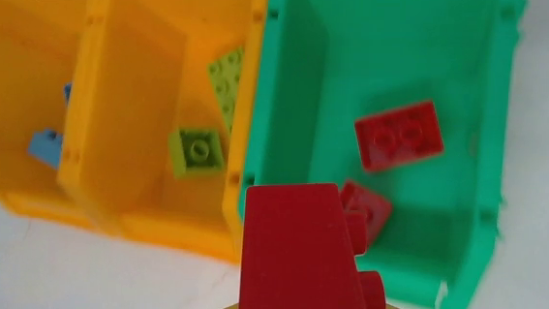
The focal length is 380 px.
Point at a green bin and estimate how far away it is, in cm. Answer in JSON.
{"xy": [405, 42], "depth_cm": 24.7}
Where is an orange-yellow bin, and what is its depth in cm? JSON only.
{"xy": [142, 80], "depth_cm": 27.0}
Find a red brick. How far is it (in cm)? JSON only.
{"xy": [302, 293], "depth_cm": 5.9}
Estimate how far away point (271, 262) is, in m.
0.064
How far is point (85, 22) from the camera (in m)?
0.243
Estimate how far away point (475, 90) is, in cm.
20.6
